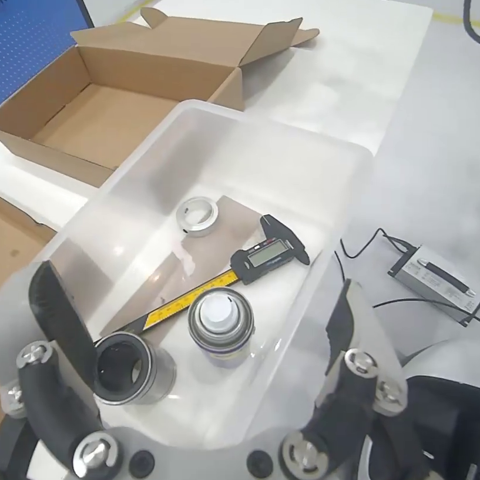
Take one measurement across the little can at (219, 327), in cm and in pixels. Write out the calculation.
True size ≈ 4.1 cm
Endpoints: (188, 327), (254, 327)
Apparent size = 254 - 188 = 66 px
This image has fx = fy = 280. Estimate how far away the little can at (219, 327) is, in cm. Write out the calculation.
Depth = focal length * true size / apparent size = 280 * 4.1 / 66 = 17.4 cm
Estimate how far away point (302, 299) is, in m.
0.186
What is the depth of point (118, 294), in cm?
30.9
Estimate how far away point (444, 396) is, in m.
0.578
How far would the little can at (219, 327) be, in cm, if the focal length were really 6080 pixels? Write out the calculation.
Depth = focal length * true size / apparent size = 6080 * 4.1 / 66 = 377.7 cm
